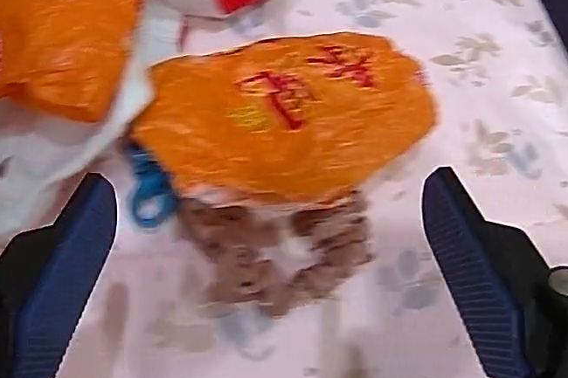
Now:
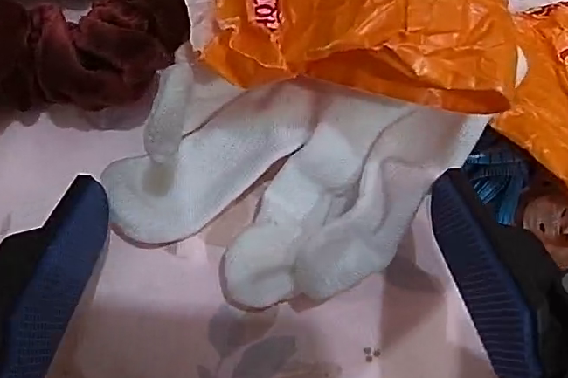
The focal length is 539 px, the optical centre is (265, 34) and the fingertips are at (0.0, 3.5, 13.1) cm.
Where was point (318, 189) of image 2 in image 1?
[31, 173]
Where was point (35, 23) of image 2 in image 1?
out of view
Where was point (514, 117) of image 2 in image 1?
[146, 129]
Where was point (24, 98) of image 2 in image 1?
out of view
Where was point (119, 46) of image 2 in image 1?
out of view
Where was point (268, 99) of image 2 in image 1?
[6, 118]
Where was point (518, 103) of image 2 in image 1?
[149, 120]
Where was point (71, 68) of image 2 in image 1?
out of view
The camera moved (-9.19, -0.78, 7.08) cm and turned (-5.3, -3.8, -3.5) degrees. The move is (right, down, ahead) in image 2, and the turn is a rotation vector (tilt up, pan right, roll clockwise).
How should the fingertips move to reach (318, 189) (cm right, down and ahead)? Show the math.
Match in image 1: (31, 173)
Lens distortion: too large to triangulate
Depth by eye ≈ 12.4 cm
Right of the camera ≈ 1.3 cm
Down from the camera ≈ 3.7 cm
Offset = (right, down, depth) - fingertips = (1.3, 3.7, 12.4) - (0.0, 3.5, 13.1) = (1.3, 0.2, -0.7) cm
Would closing now pinch that exact spot? yes
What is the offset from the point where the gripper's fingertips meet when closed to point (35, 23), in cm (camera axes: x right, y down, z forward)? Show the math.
Match in image 1: out of view, so can't triangulate
Depth by eye ≈ 12.6 cm
Right of the camera ≈ -5.8 cm
Down from the camera ≈ -0.3 cm
Offset = (right, down, depth) - fingertips = (-5.8, -0.3, 12.6) - (0.0, 3.5, 13.1) = (-5.8, -3.8, -0.5) cm
Would closing now pinch that exact spot? no
